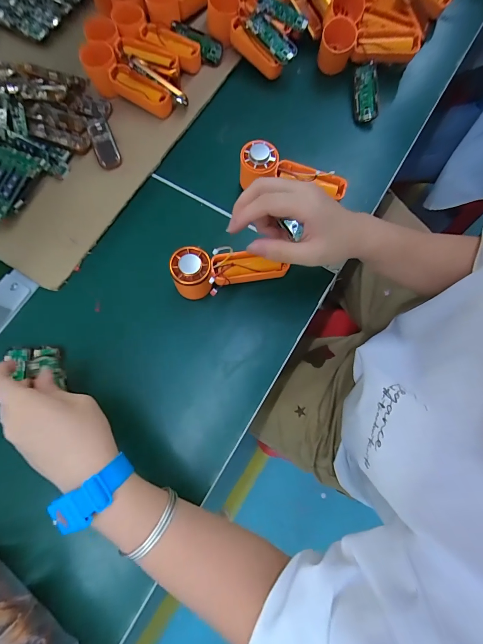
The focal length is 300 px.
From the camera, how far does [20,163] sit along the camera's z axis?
370mm

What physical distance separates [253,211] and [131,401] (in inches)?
10.37

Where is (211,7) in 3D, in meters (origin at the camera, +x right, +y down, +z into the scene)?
(-0.040, -0.418, 0.400)

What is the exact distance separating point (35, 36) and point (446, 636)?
78.0cm

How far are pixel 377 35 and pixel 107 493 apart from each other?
0.615m

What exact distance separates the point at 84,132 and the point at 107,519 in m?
0.457

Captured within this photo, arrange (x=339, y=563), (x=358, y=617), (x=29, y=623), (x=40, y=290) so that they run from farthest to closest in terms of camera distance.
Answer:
1. (x=40, y=290)
2. (x=29, y=623)
3. (x=339, y=563)
4. (x=358, y=617)

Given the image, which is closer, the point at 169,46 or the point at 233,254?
the point at 233,254

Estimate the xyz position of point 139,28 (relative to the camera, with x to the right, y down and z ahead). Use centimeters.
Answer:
(-13.7, -39.6, 40.7)

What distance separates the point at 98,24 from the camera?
0.400m

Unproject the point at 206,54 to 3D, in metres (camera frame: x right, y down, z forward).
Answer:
(-0.051, -0.389, 0.438)

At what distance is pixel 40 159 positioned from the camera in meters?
0.388

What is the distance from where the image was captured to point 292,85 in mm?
447

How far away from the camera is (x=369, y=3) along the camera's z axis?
1.316ft

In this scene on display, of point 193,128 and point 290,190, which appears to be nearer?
point 290,190

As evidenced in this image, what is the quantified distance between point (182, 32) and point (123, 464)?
0.549 meters

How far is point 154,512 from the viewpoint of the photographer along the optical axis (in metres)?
0.248

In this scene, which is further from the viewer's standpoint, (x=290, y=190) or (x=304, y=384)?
(x=304, y=384)

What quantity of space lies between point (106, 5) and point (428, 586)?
2.316ft

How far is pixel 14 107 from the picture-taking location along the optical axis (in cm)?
42.1

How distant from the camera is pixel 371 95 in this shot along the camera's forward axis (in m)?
0.405

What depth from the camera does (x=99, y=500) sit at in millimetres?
222

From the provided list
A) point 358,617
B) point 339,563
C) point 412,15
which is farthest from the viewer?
point 412,15
